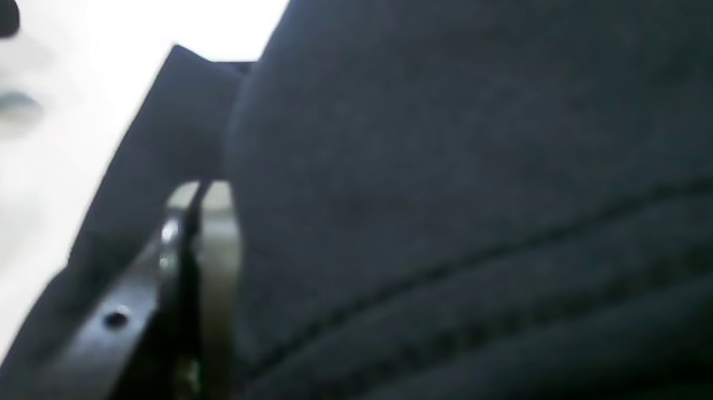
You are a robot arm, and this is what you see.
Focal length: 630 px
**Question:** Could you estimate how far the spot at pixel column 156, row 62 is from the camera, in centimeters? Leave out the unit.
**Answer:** 32.3

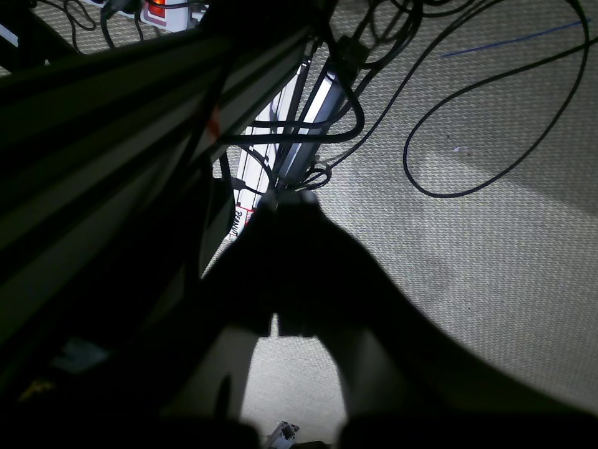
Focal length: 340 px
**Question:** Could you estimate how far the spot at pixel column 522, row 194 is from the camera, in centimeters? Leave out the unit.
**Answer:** 64.1

